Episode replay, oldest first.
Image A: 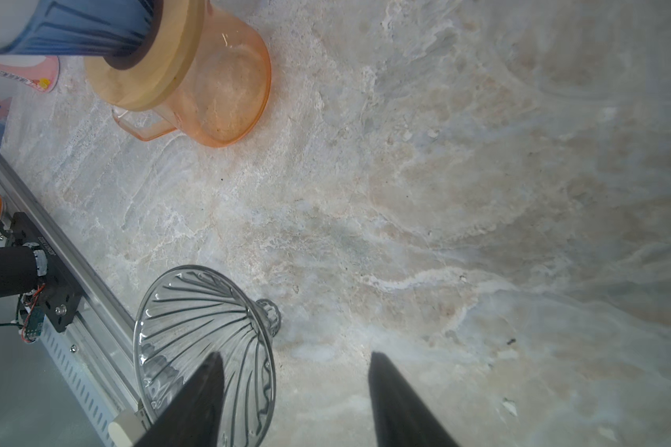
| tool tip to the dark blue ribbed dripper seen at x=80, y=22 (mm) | 164 |
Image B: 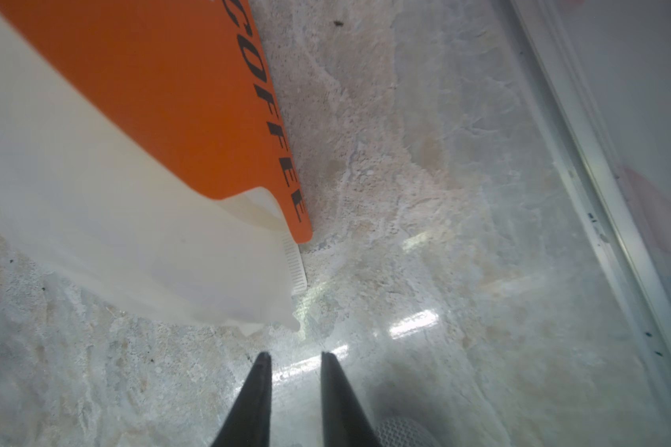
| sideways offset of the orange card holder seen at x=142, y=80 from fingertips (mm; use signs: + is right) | -29 |
